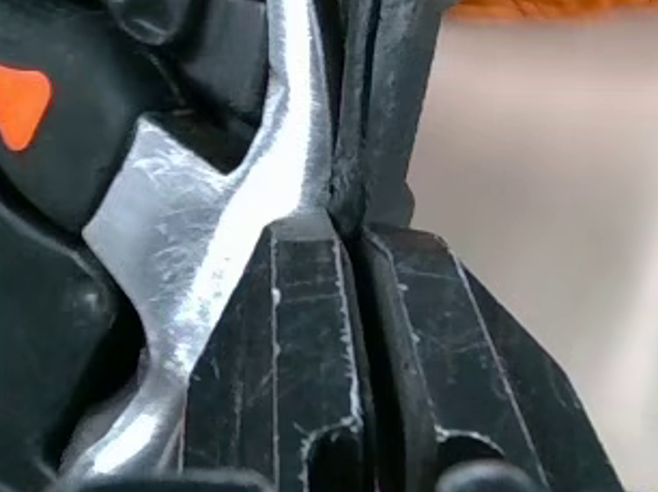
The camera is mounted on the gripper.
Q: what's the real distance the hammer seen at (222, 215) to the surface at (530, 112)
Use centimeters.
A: 15.6 cm.
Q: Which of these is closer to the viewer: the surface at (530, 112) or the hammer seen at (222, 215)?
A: The hammer seen at (222, 215).
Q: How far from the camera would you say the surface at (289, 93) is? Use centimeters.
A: 11.0 cm.
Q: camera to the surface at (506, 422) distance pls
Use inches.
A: 2.7 in.
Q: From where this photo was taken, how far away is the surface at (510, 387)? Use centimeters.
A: 7.1 cm.
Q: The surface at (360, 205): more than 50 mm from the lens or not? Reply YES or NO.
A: YES.
